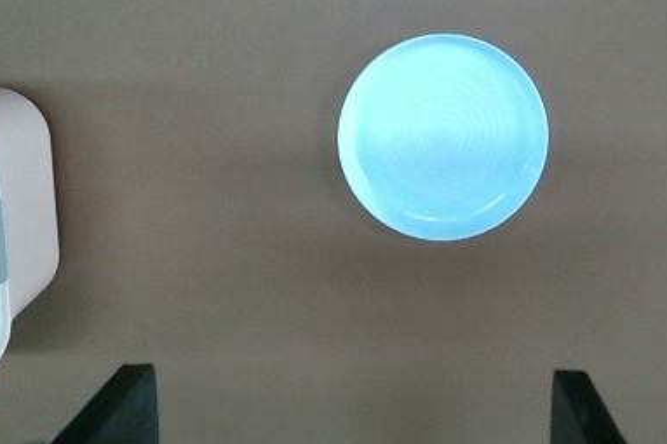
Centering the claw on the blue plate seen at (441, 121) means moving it 5 cm right and 3 cm up.
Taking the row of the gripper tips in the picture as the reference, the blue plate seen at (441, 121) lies above it.
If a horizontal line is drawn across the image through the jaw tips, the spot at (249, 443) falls below it.
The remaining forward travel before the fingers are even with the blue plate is 44 cm.
